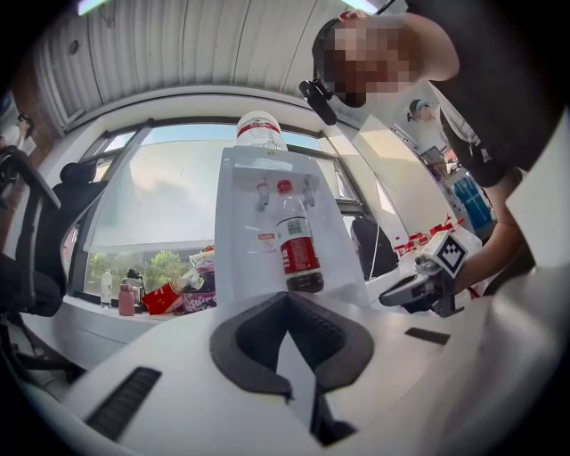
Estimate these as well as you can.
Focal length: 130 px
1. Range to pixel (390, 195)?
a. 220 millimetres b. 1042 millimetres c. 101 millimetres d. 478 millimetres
b.
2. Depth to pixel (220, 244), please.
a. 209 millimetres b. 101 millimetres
a.
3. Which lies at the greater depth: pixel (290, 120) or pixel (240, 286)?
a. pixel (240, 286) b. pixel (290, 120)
b.
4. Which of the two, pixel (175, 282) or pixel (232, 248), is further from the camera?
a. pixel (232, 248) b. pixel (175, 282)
b.
